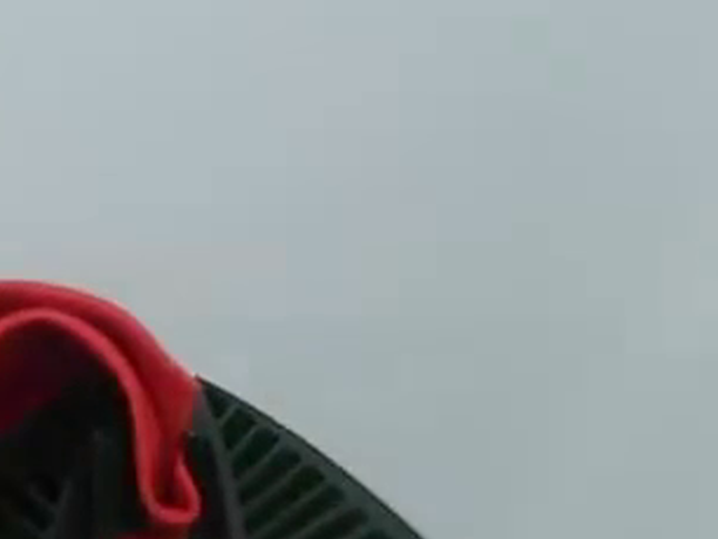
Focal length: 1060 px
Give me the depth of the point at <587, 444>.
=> 40.1 cm
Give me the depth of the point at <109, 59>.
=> 35.5 cm
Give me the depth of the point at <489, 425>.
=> 39.1 cm
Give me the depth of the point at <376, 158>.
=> 38.0 cm
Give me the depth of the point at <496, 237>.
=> 39.2 cm
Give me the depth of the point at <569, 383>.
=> 39.9 cm
